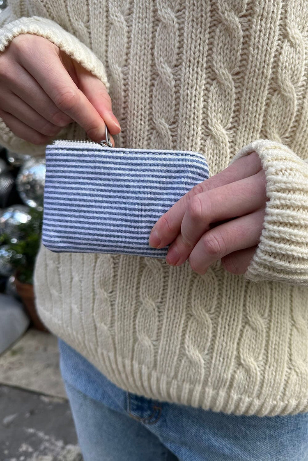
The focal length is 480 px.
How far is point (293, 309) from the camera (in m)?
0.296
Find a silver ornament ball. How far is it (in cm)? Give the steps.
Location: (32, 182)
Opposite edges: (31, 206), (33, 158)
Span in the image = √((33 − 31)² + (206 − 158)²) = 48 px
Physical span ≈ 9.0 cm
Depth = focal length × physical span / span in the image = 480 × 9.0 / 48 = 90.0 cm
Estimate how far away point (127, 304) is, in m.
0.317
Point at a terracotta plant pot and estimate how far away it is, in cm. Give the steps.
Location: (29, 303)
Opposite edges: (15, 275), (41, 331)
Span in the image = √((41 − 15)² + (331 − 275)²) = 62 px
Physical span ≈ 12.0 cm
Depth = focal length × physical span / span in the image = 480 × 12.0 / 62 = 92.9 cm
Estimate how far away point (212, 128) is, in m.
0.285
